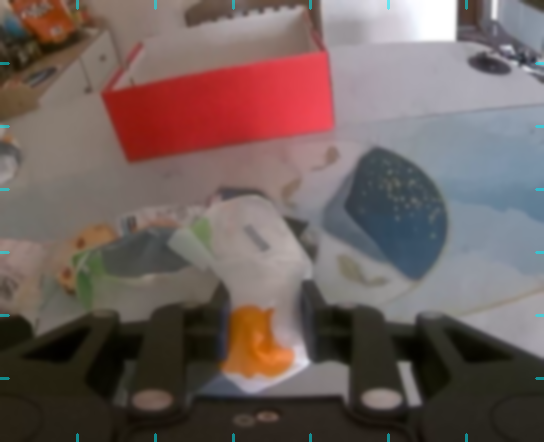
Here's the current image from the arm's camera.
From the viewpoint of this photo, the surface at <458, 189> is 37 cm away.
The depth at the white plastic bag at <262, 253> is 14 cm.
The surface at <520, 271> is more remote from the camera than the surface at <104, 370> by 22 cm.
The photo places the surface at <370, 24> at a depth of 125 cm.
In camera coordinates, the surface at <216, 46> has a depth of 59 cm.
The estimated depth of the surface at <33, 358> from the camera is 7 cm.
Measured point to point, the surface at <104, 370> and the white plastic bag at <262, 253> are 7 cm apart.
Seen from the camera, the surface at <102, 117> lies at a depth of 62 cm.
